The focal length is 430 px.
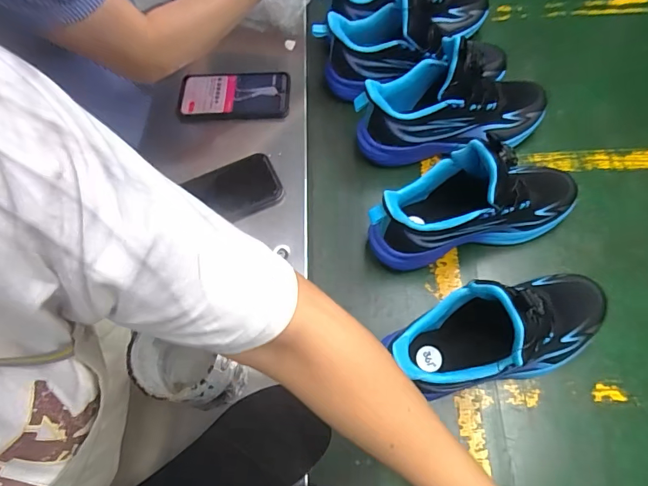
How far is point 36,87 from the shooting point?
0.172m

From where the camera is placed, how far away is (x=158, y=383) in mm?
419

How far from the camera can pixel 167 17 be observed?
519mm

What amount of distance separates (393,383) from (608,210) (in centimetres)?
46.0

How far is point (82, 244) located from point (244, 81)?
54.3 centimetres

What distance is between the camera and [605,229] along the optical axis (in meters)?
0.552

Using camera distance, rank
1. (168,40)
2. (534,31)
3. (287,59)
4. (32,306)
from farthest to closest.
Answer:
1. (287,59)
2. (534,31)
3. (168,40)
4. (32,306)

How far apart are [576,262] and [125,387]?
546 mm

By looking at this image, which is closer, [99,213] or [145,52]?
[99,213]

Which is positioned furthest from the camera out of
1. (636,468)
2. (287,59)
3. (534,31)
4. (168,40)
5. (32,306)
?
(287,59)

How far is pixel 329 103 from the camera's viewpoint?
2.191 feet

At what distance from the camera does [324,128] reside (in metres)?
0.654

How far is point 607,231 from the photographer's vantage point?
55.0 centimetres

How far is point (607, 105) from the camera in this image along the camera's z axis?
25.59 inches

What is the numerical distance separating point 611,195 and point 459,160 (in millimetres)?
251

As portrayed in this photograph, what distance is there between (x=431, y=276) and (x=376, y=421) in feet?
0.996

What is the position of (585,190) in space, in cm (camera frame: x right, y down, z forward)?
(35.4, -7.1, 57.8)

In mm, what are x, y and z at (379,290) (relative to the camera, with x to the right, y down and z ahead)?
(71, 61, 543)

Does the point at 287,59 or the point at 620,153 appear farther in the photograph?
the point at 287,59

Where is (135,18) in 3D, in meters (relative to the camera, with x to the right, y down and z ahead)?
(-0.227, -0.270, 0.514)

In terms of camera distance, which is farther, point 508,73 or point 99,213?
point 508,73

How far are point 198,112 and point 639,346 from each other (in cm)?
65.0

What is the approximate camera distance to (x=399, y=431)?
267mm
